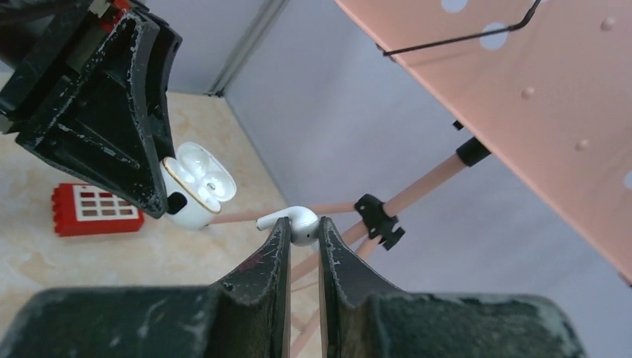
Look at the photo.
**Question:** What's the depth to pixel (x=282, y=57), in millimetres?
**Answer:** ~752 mm.

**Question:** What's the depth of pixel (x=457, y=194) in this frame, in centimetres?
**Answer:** ~58.9 cm.

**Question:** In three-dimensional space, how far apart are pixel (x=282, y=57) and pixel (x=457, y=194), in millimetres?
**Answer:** ~489 mm.

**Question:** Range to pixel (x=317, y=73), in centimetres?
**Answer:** ~70.9 cm.

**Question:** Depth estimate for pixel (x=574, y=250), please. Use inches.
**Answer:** ~19.7 in.

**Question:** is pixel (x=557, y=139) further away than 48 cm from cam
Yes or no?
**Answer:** No.

